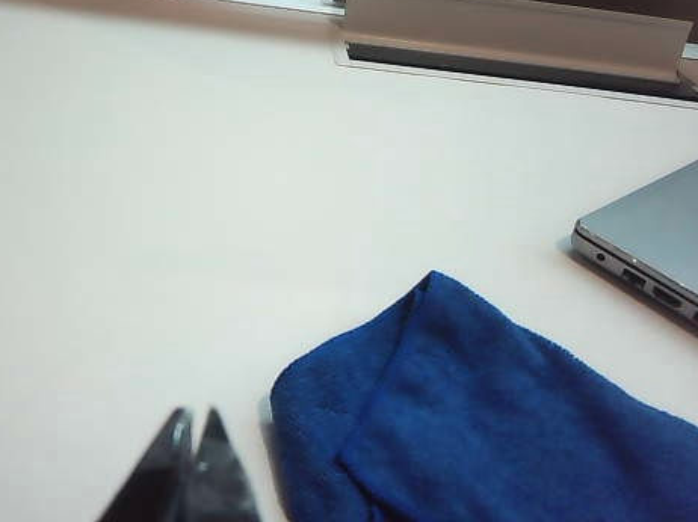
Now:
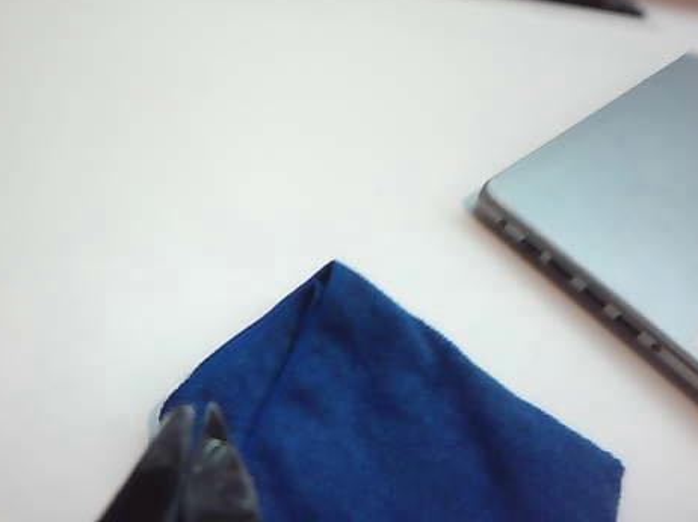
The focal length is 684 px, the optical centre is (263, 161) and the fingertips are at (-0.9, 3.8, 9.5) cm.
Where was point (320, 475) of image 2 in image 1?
[437, 454]
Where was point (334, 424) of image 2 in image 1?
[446, 413]
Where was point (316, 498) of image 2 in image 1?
[435, 472]
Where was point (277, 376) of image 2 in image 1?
[383, 372]
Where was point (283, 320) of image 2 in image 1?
[383, 329]
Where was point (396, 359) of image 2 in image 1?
[504, 360]
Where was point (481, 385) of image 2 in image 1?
[597, 383]
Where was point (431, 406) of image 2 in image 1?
[546, 403]
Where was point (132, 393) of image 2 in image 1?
[238, 385]
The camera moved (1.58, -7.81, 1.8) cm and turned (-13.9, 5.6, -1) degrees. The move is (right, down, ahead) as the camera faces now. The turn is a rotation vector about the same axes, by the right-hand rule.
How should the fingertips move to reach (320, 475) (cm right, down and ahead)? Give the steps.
In image 1: (437, 454)
Lens distortion: small
Without the rotation = (437, 454) rotated by (13.9, -5.6, 1) degrees = (354, 271)
Disparity in y = 271 - 475 = -204 px
Pixels from centre = 271 - 161 = 110 px
Depth = (focal length · move down - pixels from centre · move ahead) / disparity = (684 · (-7.81) - 110 · 1.8) / (-204) = (-5342.04 - 198) / (-204) = -5540.04 / (-204) = 27.2 cm
Right of the camera = (x - centre x) · depth / focal length = (320 - 263) · 27.2 / 684 = 2.3 cm
Down from the camera = (y - centre y) · depth / focal length = (475 - 161) · 27.2 / 684 = 12.5 cm
Offset = (right, down, depth) - fingertips = (2.3, 12.5, 27.2) - (-0.9, 3.8, 9.5) = (3.2, 8.7, 17.7) cm
Would the fingertips close on that exact spot? no
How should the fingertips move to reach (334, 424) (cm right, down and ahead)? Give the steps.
In image 1: (446, 413)
Lens distortion: small
Without the rotation = (446, 413) rotated by (13.9, -5.6, 1) degrees = (365, 236)
Disparity in y = 236 - 424 = -188 px
Pixels from centre = 236 - 161 = 75 px
Depth = (focal length · move down - pixels from centre · move ahead) / disparity = (684 · (-7.81) - 75 · 1.8) / (-188) = (-5342.04 - 135) / (-188) = -5477.04 / (-188) = 29.1 cm
Right of the camera = (x - centre x) · depth / focal length = (334 - 263) · 29.1 / 684 = 3.0 cm
Down from the camera = (y - centre y) · depth / focal length = (424 - 161) · 29.1 / 684 = 11.2 cm
Offset = (right, down, depth) - fingertips = (3.0, 11.2, 29.1) - (-0.9, 3.8, 9.5) = (3.9, 7.4, 19.6) cm
Would the fingertips close on that exact spot? no
